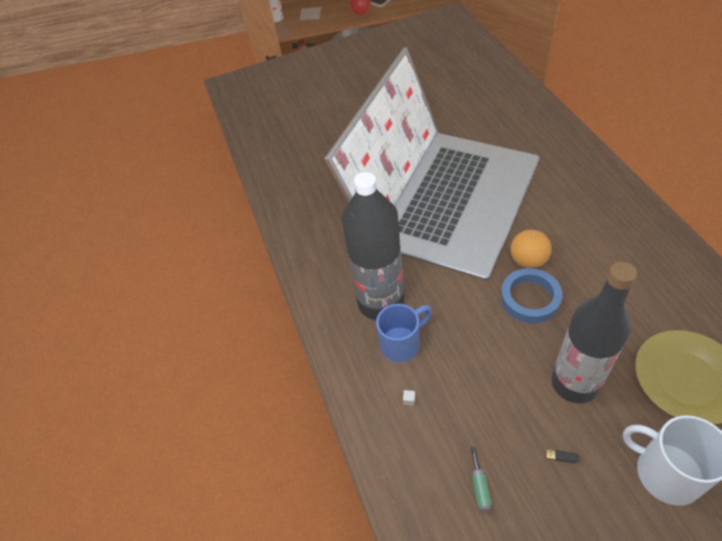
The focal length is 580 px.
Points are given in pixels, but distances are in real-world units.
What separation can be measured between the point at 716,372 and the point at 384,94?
0.758 meters

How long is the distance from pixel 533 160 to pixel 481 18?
1.324 metres

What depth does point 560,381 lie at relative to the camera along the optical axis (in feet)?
2.962

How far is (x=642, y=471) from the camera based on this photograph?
32.66 inches

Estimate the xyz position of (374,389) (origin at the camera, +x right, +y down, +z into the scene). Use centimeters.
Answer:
(2.3, 19.9, 96.7)

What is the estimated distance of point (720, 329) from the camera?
96.9 centimetres

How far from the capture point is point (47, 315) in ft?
6.946

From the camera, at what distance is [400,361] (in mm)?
989

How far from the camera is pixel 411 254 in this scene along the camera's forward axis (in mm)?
1117

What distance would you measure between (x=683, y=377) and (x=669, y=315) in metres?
0.120

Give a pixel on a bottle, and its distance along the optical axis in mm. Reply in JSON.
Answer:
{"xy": [595, 338], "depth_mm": 769}

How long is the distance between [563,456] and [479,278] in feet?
1.149

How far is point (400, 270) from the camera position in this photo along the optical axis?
0.972 meters

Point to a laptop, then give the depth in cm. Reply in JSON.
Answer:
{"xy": [432, 176], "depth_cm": 123.9}

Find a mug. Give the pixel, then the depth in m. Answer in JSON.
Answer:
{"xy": [686, 453], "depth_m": 0.851}

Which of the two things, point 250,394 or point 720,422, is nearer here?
point 720,422

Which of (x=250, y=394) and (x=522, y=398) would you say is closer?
(x=522, y=398)

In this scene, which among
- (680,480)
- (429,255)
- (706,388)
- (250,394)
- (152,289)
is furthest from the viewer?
(152,289)

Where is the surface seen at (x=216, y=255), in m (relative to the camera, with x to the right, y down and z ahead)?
(-0.555, -0.057, 2.208)

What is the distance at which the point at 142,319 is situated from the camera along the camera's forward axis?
2.061 meters

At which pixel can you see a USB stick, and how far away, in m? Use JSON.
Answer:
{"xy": [563, 456], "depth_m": 0.860}
